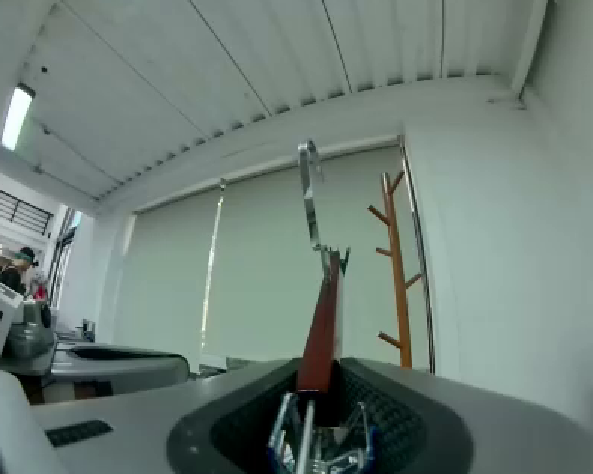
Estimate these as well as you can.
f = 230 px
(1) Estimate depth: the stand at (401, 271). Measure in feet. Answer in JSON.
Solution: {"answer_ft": 2.1}
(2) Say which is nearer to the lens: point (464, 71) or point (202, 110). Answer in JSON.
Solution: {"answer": "point (464, 71)"}
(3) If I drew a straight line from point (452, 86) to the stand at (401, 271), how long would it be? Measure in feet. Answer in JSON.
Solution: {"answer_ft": 5.5}
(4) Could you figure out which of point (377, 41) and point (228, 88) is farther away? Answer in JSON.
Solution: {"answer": "point (228, 88)"}
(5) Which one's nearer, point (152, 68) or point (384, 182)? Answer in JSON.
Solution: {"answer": "point (384, 182)"}
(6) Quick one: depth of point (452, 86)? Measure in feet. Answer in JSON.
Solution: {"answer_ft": 4.3}
